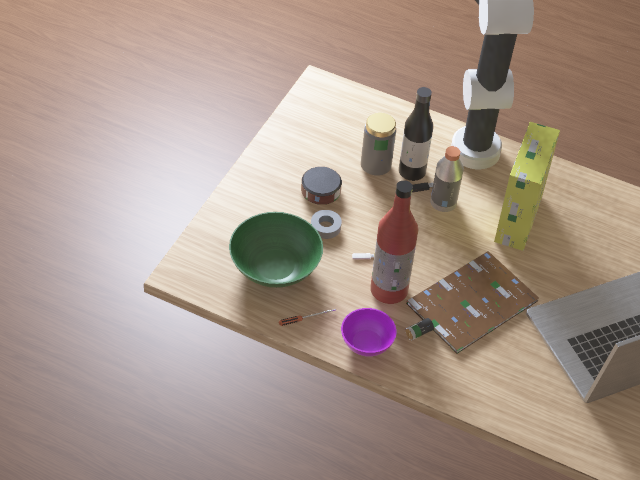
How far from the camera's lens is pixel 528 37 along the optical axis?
4.181 meters

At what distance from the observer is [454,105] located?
155.81 inches

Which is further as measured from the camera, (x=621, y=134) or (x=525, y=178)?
(x=621, y=134)

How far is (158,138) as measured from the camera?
3.801 metres

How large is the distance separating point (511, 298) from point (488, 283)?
56mm

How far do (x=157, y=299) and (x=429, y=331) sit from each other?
1.106 metres

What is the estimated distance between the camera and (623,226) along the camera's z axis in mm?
2734

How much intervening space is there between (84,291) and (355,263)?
1056mm

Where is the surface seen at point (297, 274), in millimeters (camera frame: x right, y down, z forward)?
(-45, 69, 2595)

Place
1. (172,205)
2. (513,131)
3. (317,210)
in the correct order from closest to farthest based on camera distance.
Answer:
1. (317,210)
2. (172,205)
3. (513,131)

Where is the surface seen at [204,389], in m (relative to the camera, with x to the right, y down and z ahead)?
(-0.288, 0.373, 3.243)

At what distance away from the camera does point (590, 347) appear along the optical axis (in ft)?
8.227

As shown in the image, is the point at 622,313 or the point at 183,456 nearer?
the point at 622,313

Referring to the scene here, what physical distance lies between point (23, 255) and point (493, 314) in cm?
147.9

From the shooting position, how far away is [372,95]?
2954 mm

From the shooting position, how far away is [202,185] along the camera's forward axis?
369.0 cm

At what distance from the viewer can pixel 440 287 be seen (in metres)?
2.588
